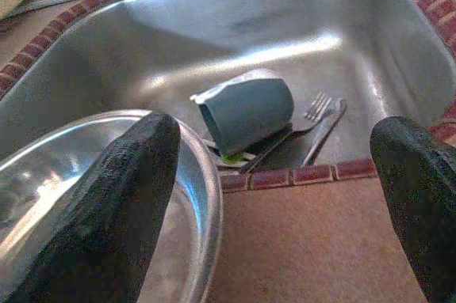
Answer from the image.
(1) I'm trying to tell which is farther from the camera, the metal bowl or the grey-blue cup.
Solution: grey-blue cup
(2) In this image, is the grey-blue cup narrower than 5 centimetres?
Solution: No
